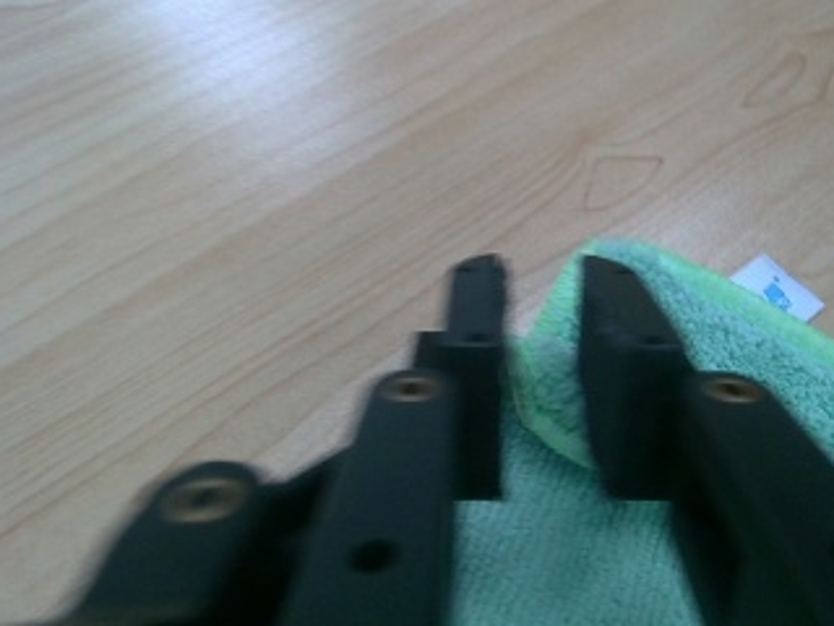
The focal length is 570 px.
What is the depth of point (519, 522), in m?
0.10
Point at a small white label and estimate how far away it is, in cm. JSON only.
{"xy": [762, 277], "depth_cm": 14.7}
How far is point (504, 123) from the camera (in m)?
0.17
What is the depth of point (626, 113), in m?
0.17
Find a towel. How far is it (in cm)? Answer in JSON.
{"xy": [566, 554], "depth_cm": 9.7}
